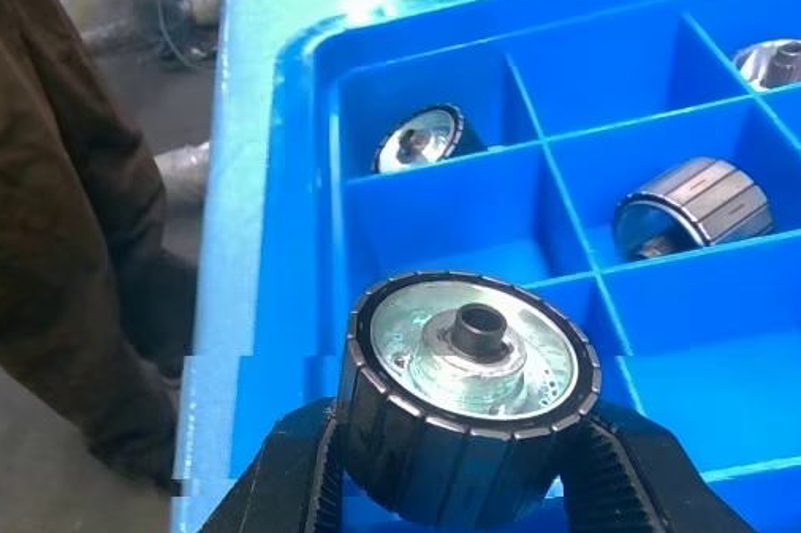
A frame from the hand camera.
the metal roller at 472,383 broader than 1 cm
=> yep
